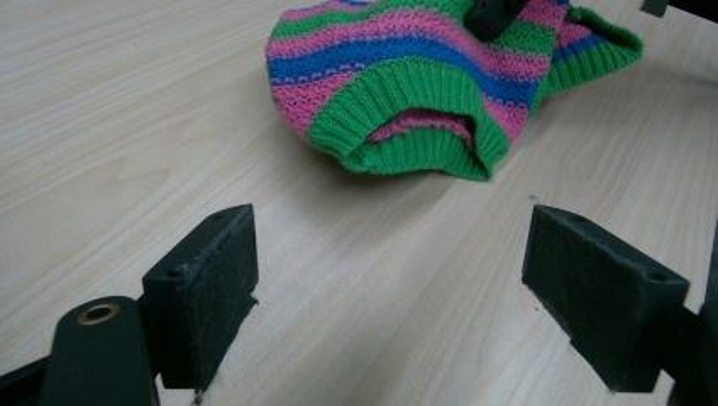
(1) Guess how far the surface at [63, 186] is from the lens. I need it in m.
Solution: 0.168 meters.
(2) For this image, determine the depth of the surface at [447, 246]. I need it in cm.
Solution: 17.4 centimeters.
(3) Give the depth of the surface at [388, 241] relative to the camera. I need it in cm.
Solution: 17.1 centimeters.
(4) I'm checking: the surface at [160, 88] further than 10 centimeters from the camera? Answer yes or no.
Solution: Yes.
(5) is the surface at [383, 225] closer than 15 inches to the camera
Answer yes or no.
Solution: Yes.
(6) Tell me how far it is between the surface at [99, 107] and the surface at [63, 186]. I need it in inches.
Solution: 2.1 inches.
